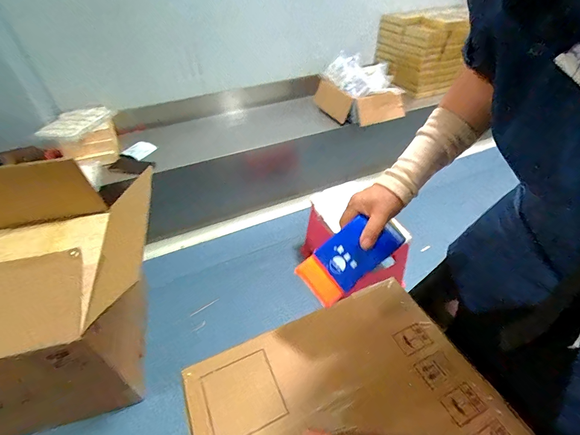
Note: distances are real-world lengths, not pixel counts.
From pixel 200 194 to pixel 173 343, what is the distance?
1.871 feet

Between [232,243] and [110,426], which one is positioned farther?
[232,243]

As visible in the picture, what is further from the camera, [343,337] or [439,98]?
[439,98]

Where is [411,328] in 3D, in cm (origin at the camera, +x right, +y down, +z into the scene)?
(20.2, 18.4, 50.5)

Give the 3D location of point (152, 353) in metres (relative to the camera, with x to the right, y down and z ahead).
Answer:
(-0.447, 0.440, 0.992)

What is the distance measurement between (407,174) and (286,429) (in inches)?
15.06

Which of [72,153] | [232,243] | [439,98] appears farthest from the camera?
[439,98]

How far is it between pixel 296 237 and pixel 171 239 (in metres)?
0.534

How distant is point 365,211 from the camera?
0.435m

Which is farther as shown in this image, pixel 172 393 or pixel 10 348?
pixel 172 393

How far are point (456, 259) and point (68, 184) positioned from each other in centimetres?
106.4

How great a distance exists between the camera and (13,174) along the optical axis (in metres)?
0.796

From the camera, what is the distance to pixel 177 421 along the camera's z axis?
2.974ft

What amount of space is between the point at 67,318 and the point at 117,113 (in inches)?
33.67

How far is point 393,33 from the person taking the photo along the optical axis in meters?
1.430

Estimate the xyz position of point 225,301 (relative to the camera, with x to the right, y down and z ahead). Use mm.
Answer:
(-246, 321, 1163)

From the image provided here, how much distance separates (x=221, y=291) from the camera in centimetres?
118.4

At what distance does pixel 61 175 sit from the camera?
0.880 metres

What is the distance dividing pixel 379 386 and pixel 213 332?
0.785 m

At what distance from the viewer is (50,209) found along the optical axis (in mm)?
974

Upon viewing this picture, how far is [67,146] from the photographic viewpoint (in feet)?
3.502

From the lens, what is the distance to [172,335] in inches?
40.88

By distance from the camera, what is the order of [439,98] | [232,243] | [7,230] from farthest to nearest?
[439,98] → [232,243] → [7,230]
